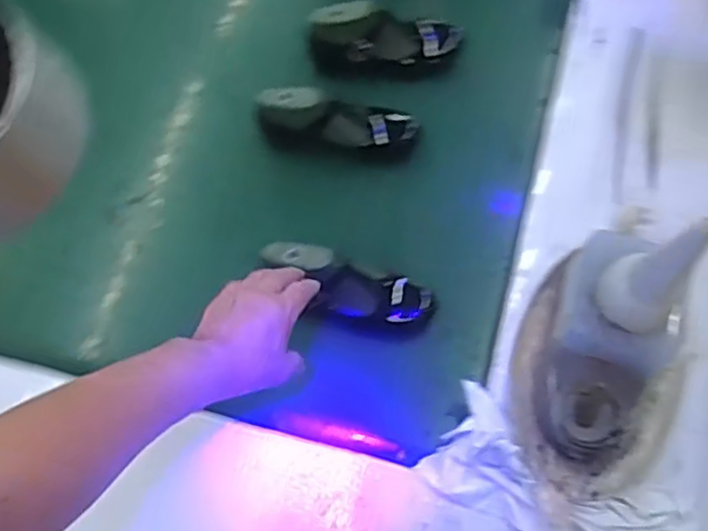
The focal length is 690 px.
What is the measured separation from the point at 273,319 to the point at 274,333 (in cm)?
1.3

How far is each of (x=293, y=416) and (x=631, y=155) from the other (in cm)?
52.0

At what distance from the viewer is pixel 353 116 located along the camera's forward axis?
889 mm

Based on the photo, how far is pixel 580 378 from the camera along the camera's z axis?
69.1 centimetres

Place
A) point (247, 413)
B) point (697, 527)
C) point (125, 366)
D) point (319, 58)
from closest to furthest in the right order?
1. point (125, 366)
2. point (697, 527)
3. point (247, 413)
4. point (319, 58)

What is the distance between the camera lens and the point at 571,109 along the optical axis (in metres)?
0.884

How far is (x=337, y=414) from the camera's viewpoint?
810 millimetres

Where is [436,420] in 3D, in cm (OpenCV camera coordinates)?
(10.3, 19.4, 84.0)

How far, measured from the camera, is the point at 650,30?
928 mm

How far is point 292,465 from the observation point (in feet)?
2.303

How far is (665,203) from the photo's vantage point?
0.814m

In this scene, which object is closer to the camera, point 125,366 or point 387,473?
point 125,366

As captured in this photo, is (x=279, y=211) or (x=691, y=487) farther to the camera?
(x=279, y=211)

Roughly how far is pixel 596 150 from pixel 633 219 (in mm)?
126

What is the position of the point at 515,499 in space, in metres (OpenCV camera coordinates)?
(0.164, 0.238, 0.674)

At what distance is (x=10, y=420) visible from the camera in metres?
0.426

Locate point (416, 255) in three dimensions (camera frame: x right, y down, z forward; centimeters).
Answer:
(8.3, -1.1, 91.2)

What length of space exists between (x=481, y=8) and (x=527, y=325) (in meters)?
0.567

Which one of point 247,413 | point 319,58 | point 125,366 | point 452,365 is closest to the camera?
point 125,366

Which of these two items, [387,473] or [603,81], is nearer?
[387,473]

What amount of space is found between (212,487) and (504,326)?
0.356 metres

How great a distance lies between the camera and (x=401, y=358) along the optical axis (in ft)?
2.747

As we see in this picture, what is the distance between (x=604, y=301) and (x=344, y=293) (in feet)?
0.962
